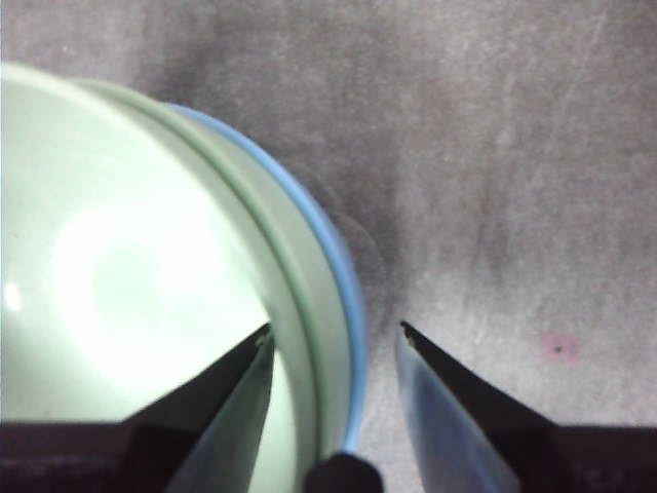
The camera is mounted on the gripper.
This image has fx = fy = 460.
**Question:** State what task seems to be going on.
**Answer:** Stacking or picking up bowls

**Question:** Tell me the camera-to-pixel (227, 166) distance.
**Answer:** About 11.0 cm.

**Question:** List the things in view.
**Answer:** Stacked green and blue bowls, gripper fingers, grey surface, small pink square

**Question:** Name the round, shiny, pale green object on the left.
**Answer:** A bowl

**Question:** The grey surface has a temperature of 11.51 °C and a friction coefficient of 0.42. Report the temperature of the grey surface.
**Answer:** The grey surface has a temperature of 11.51 °C.

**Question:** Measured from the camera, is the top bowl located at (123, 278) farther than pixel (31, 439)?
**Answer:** Yes.

